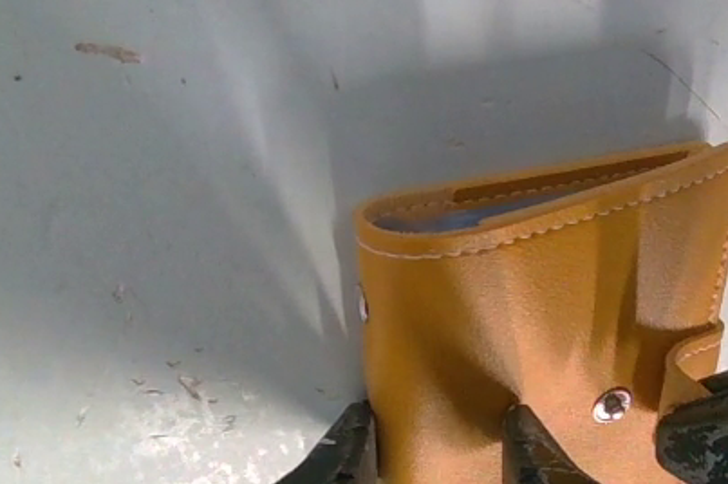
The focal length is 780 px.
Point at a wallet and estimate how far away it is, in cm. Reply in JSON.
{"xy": [544, 271], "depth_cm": 12.7}
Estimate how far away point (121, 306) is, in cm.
11.7
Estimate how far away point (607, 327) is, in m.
0.143
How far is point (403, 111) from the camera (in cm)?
12.0
